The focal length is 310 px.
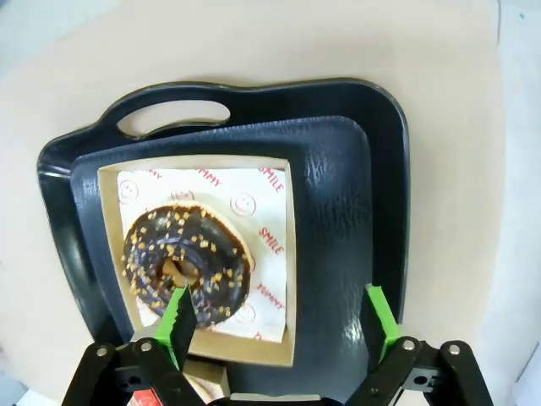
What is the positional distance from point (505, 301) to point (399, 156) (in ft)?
0.55

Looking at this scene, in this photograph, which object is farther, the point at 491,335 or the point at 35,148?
the point at 35,148

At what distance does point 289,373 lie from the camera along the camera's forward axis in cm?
25.0

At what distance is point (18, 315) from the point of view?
1.173 feet

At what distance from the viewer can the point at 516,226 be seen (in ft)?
0.57

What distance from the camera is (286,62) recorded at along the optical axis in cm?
17.7

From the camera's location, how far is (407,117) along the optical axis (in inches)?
6.78

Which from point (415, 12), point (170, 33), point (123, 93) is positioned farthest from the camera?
point (123, 93)

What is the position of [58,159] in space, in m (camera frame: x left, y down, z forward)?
(0.183, -0.044, 0.217)

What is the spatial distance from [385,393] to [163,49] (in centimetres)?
23.0

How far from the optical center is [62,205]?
232 mm

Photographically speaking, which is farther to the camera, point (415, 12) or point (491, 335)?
point (491, 335)

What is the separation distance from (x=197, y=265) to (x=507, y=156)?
0.726ft

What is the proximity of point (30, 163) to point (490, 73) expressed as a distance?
0.41 metres

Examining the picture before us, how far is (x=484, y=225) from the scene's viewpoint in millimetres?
180

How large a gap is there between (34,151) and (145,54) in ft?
0.55

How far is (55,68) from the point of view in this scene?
211 mm

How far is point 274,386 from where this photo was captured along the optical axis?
0.26 m

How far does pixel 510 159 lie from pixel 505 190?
0.02 meters

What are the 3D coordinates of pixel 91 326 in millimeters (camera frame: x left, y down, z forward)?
(182, 118, 258)

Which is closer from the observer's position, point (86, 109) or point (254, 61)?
point (254, 61)

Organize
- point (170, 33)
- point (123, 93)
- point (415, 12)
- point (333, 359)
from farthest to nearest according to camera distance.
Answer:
point (333, 359), point (123, 93), point (170, 33), point (415, 12)

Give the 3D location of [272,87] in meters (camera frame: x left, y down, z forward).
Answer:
(-0.001, -0.067, 0.159)
